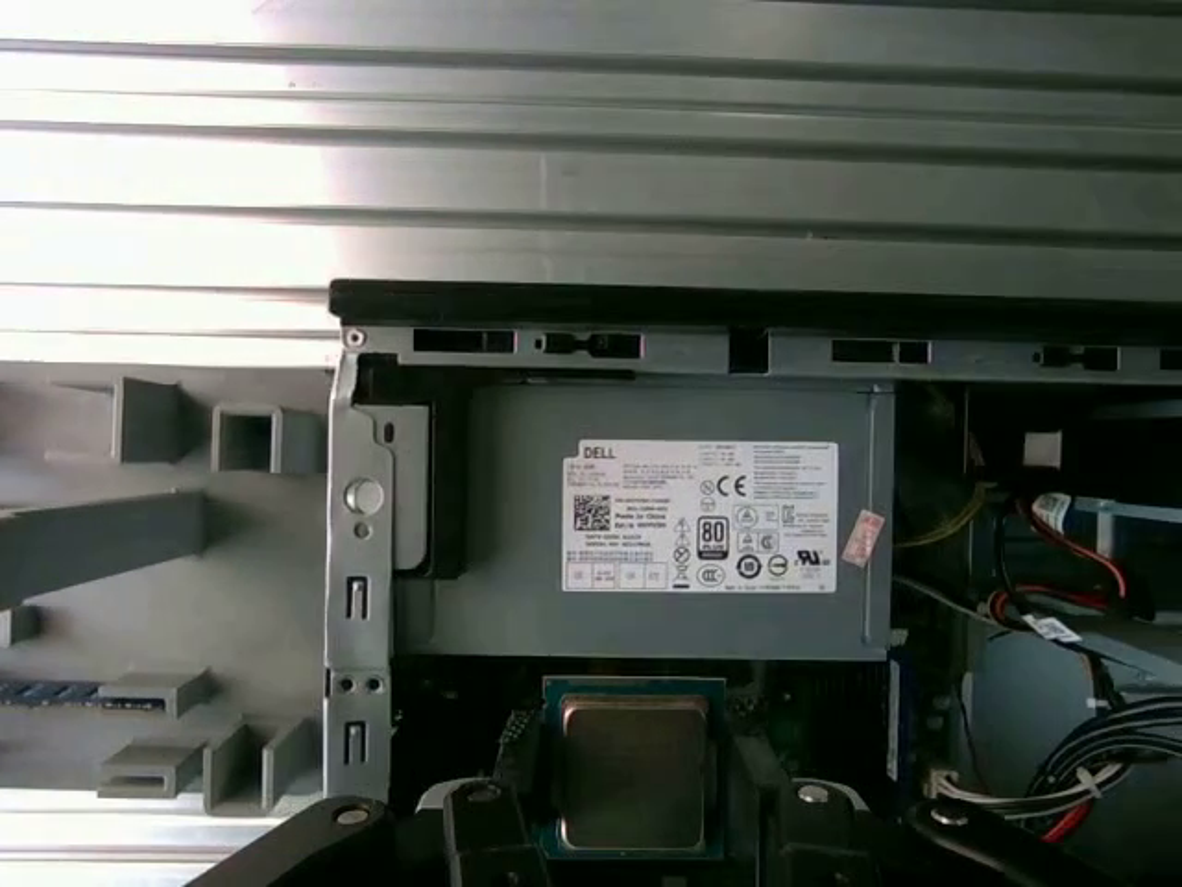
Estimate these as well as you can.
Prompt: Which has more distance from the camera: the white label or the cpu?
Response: white label

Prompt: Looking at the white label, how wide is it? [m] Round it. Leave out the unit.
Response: 0.04

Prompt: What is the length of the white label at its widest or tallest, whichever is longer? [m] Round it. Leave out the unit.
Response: 0.08

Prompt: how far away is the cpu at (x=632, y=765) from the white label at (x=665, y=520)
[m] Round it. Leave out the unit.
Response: 0.07

